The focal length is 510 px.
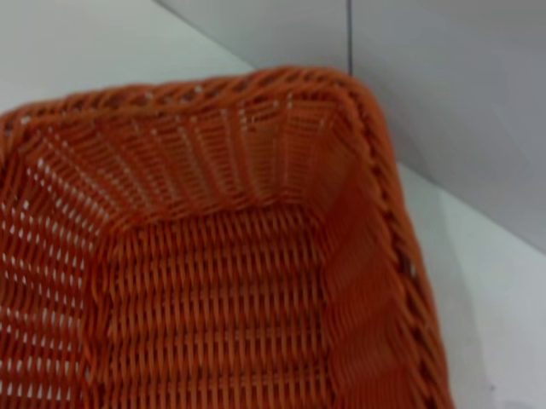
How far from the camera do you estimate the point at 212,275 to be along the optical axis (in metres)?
0.320

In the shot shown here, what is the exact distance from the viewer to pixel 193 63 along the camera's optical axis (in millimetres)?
390

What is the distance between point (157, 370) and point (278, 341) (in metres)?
0.072

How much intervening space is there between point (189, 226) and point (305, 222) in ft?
0.250

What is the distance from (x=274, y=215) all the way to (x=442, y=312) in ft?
0.382

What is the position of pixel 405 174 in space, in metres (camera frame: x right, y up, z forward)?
(0.081, 0.020, 0.331)

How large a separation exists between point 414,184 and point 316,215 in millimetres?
65

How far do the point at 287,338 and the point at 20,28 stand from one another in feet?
1.126

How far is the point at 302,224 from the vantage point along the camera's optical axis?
0.327m

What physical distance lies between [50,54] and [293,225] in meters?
0.249

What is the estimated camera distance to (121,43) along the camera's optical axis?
41.0 cm

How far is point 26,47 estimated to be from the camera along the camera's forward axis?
0.424 meters

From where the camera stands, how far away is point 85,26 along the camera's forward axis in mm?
425

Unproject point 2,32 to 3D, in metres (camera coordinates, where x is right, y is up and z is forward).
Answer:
(-0.231, 0.145, 0.436)

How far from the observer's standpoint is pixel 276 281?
313 mm

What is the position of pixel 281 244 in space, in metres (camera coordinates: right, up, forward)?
(0.002, -0.024, 0.324)

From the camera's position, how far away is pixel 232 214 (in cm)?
33.7

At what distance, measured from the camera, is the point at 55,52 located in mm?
416
